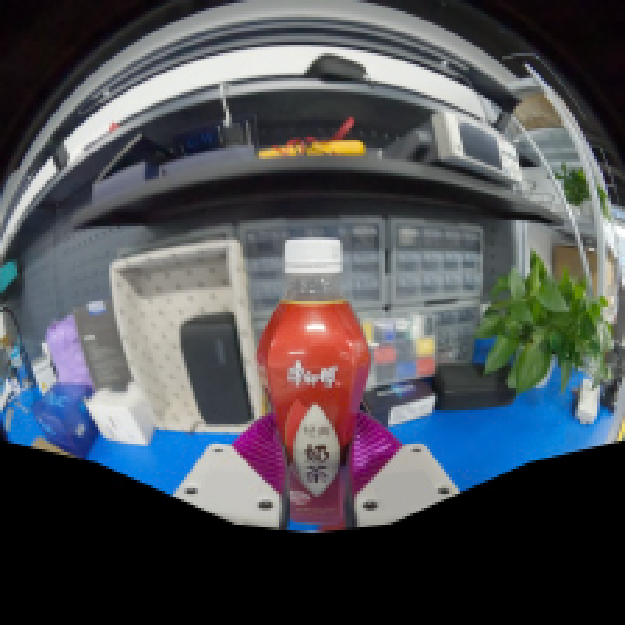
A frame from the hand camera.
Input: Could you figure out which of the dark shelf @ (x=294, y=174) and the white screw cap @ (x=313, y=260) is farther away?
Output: the dark shelf
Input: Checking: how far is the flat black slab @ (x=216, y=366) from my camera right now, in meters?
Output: It's about 0.378 meters away.
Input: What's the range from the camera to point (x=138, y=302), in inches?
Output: The camera is 15.5 inches from point (x=138, y=302).
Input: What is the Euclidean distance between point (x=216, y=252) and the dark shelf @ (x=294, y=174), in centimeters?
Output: Roughly 17.3 centimeters in a straight line.
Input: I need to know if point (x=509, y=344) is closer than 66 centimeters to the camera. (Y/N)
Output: Y
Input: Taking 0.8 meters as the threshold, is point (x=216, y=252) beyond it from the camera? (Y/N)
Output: N
